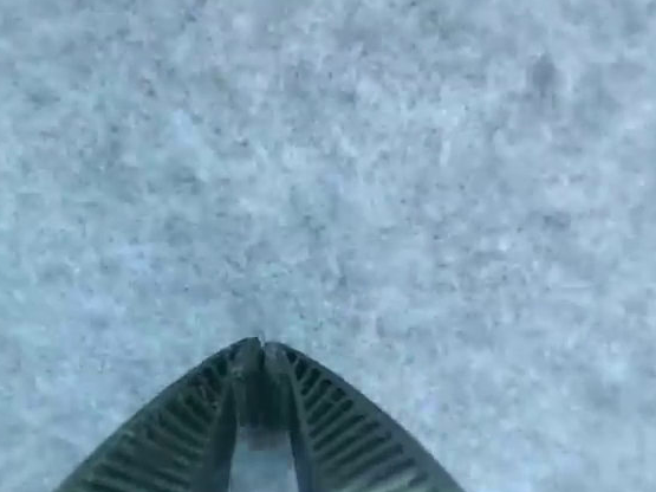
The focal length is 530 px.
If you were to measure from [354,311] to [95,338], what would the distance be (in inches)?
2.46

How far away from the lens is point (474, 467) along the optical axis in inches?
4.93

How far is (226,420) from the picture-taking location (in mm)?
104

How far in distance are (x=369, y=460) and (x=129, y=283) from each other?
7.2 centimetres

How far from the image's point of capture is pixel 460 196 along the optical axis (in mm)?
122

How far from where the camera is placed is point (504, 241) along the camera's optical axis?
0.12 meters

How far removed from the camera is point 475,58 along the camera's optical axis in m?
0.12

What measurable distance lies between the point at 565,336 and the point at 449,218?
3.8cm

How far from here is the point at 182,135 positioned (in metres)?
0.12

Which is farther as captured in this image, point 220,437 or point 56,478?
point 56,478

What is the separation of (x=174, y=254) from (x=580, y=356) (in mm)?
98

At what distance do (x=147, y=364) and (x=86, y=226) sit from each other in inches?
1.41

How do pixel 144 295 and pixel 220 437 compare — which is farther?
pixel 144 295

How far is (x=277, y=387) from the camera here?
0.359ft

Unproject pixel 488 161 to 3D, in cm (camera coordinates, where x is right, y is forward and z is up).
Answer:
(3.6, 12.1, 1.9)

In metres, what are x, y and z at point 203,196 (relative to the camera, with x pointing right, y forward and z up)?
(-0.029, 0.126, 0.011)

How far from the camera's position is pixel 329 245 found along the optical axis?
0.408ft

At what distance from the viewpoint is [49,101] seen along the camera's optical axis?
126 millimetres

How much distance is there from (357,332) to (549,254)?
0.155ft

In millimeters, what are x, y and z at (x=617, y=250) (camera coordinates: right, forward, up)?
(65, 120, -1)

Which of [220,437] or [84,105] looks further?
[84,105]
